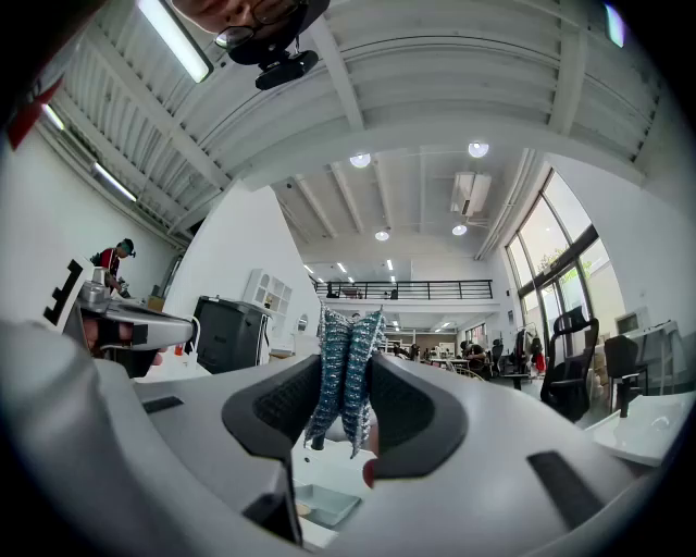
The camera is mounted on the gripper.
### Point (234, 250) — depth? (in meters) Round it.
2.1

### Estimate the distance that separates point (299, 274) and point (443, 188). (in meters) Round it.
4.5

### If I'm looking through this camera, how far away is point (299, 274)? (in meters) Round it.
3.8

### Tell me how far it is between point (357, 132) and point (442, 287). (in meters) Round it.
5.2

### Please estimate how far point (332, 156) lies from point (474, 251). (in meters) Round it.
5.7

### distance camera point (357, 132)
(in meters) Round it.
1.0

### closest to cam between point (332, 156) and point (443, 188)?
point (332, 156)

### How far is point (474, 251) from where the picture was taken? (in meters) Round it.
4.8

